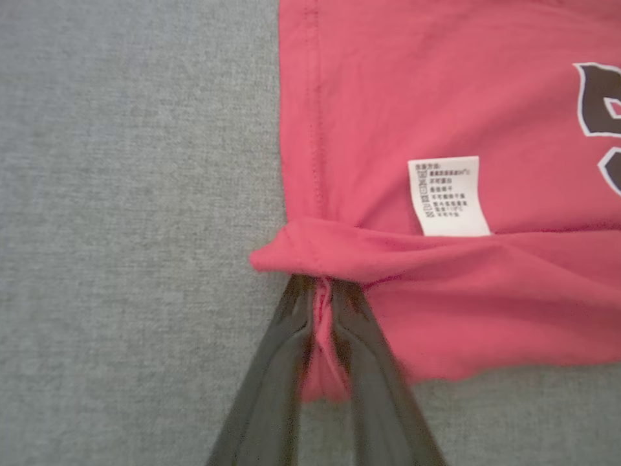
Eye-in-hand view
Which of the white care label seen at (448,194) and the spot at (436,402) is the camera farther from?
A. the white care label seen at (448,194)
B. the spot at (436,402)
A
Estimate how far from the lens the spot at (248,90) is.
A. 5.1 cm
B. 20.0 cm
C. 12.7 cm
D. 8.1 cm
C
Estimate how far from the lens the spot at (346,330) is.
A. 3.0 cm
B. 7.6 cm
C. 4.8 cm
B
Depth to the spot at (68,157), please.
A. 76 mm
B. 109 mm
B
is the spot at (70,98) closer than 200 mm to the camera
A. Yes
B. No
A
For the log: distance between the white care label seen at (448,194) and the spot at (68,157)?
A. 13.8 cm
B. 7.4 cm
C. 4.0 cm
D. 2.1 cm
A
